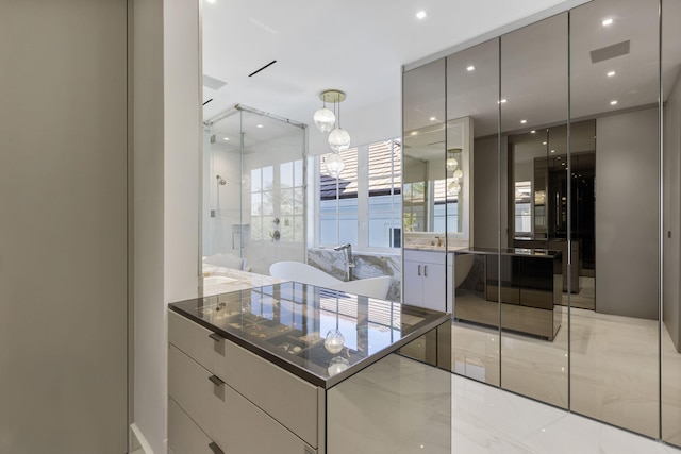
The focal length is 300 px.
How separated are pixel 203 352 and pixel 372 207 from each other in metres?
3.43

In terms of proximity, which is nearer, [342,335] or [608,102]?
[342,335]

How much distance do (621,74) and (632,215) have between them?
89 centimetres

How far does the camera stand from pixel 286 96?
383cm

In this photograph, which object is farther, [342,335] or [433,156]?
[433,156]

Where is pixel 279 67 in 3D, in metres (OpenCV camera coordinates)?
(-0.64, -1.67, 3.10)

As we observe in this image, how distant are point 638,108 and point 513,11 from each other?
1.12m

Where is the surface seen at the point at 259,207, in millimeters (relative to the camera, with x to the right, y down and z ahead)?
(-1308, -308, 4770)

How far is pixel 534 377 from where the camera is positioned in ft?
7.29

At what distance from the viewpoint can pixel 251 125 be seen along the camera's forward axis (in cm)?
450

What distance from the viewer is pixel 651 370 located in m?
1.78

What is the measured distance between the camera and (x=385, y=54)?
2855mm

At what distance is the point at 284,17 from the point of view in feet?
7.72

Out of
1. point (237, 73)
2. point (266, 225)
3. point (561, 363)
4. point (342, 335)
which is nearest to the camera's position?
point (342, 335)

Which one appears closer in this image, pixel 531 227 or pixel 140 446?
pixel 140 446

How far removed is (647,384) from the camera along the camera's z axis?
1794 millimetres

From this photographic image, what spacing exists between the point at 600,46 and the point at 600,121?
0.49m

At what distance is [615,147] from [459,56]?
144cm

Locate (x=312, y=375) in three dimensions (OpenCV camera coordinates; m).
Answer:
(-0.07, 0.39, 0.77)

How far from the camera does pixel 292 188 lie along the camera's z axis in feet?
16.2

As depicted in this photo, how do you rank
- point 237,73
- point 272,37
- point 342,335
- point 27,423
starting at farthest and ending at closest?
point 237,73, point 272,37, point 27,423, point 342,335

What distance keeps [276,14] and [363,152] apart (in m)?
2.35

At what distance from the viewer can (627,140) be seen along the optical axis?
191 centimetres
